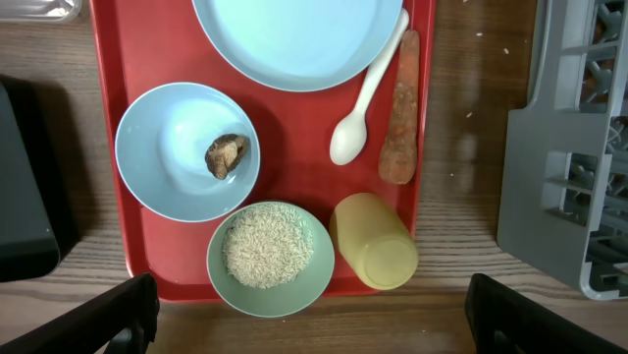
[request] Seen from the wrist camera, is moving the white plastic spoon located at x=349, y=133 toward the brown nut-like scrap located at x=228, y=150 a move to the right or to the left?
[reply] Left
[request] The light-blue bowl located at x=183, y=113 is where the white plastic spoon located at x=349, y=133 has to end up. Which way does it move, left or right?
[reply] Left
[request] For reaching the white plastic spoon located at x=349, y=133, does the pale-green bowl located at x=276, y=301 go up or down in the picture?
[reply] Up
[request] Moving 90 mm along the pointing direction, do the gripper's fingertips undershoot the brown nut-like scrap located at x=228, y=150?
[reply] Yes
